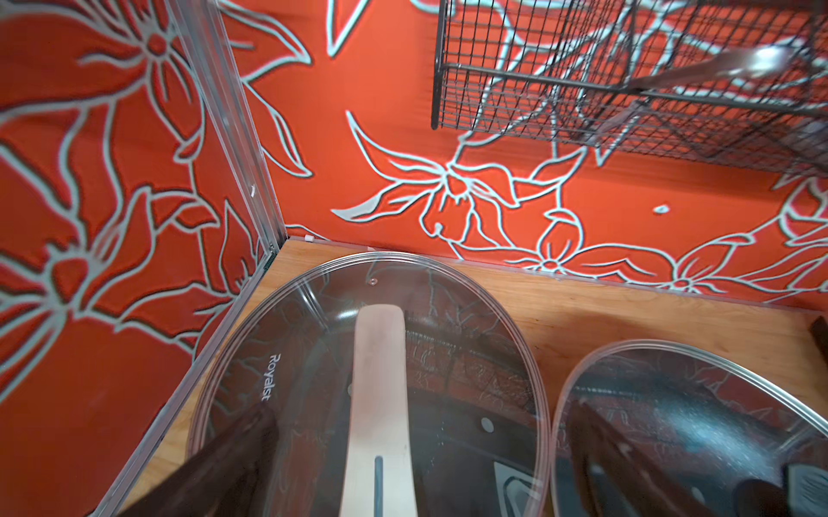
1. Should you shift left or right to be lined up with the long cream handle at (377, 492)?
Left.
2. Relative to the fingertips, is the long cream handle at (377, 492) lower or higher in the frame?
Lower.
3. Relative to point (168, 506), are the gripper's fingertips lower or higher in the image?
Higher.
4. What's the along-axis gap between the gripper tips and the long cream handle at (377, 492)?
~3.1 cm.
